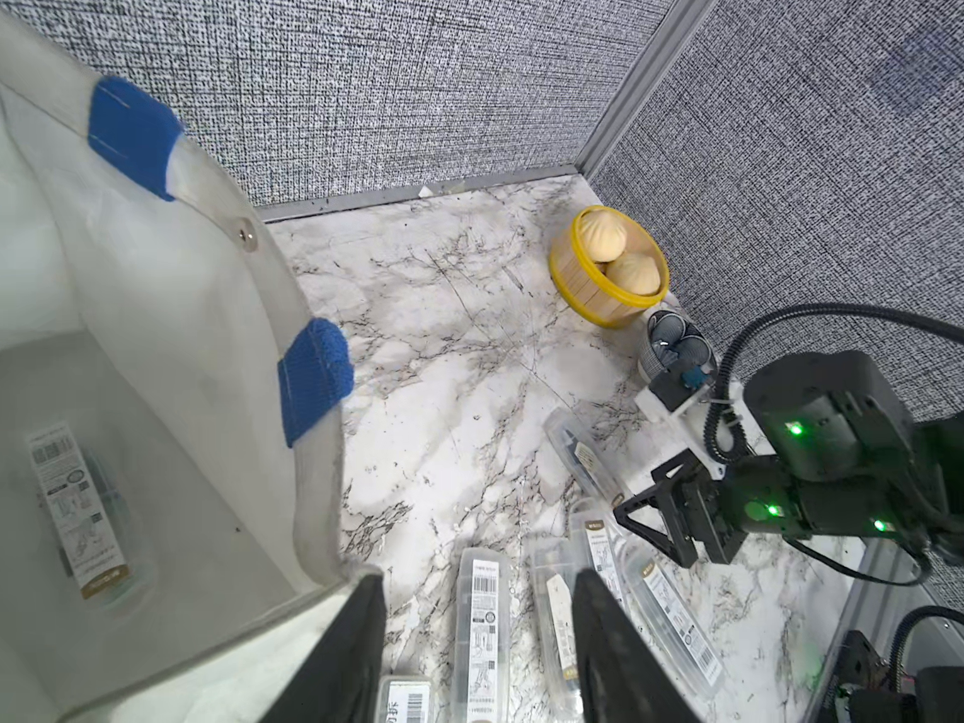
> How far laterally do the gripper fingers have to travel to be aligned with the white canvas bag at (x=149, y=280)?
left 7.2 inches
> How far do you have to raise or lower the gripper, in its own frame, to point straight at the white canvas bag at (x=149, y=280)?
up 0.5 inches
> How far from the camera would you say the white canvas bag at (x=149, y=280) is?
approx. 9.5 inches
